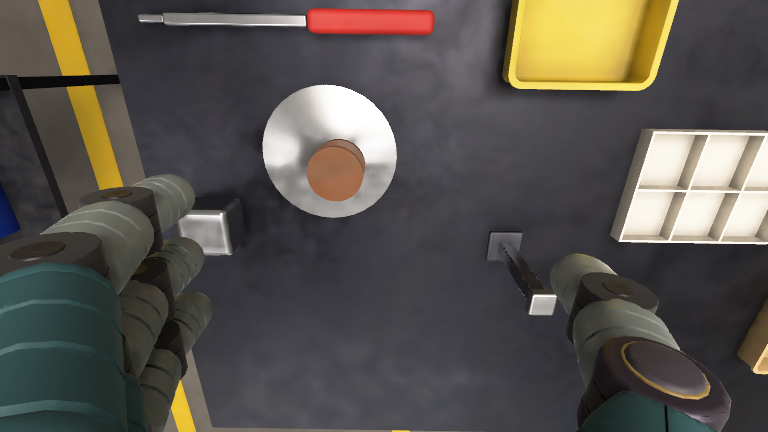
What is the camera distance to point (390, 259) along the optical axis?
1.797ft

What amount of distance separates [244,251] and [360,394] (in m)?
0.358

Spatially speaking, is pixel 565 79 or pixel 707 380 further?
pixel 565 79

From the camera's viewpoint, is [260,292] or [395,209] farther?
[260,292]

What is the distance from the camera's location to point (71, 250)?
0.323ft

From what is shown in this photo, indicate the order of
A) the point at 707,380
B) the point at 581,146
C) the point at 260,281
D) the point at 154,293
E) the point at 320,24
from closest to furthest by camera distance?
1. the point at 707,380
2. the point at 154,293
3. the point at 320,24
4. the point at 581,146
5. the point at 260,281

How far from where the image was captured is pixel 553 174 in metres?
0.491

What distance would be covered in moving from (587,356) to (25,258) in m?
0.186

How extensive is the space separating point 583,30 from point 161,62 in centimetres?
52.3

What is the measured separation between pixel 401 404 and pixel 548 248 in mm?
412

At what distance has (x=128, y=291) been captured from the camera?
0.470 feet

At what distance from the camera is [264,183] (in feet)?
1.639

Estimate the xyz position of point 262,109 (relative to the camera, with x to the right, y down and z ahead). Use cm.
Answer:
(-16.1, -14.1, 45.9)

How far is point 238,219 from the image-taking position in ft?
1.629

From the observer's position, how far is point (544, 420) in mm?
691

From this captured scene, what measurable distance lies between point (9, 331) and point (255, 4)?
17.64 inches

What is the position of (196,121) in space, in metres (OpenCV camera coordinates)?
(-0.253, -0.127, 0.466)

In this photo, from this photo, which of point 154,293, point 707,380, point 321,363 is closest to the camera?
point 707,380

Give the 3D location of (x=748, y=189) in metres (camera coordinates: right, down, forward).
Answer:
(0.509, -0.037, 0.482)

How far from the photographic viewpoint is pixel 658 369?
0.108m

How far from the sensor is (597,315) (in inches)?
5.82

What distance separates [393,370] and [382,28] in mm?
559

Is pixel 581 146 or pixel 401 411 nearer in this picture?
pixel 581 146
